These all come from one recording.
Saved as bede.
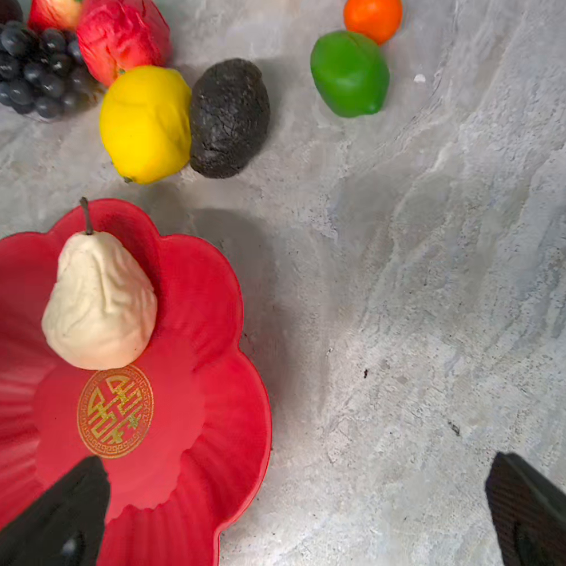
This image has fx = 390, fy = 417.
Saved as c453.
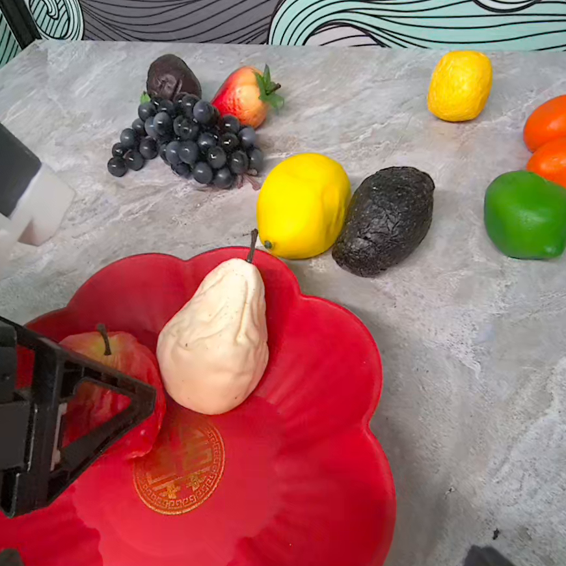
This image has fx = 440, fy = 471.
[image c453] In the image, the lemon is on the right.
